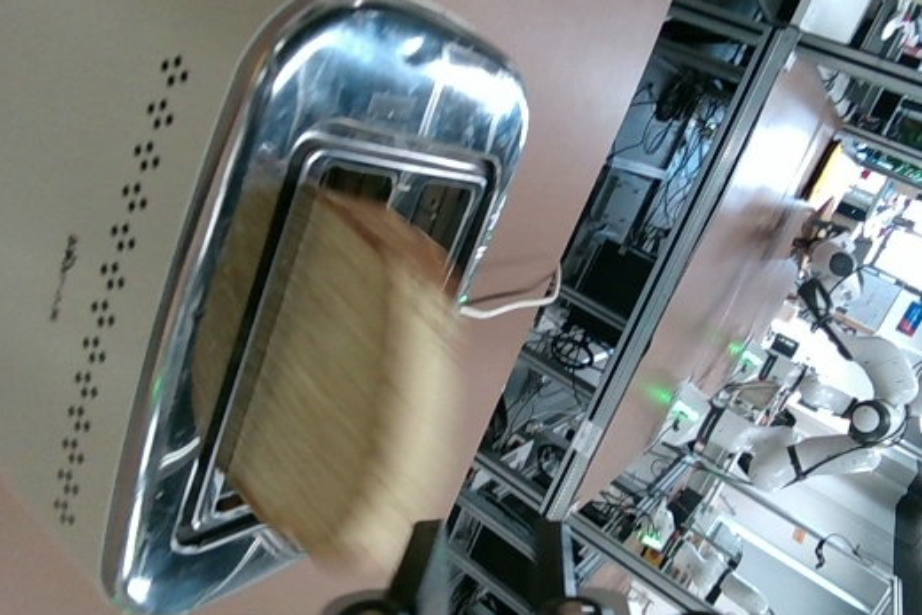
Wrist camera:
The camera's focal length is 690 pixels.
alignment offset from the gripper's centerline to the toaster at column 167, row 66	left by 9.4 centimeters, up by 12.4 centimeters
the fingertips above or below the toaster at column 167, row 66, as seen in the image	below
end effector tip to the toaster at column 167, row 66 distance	16.3 centimeters
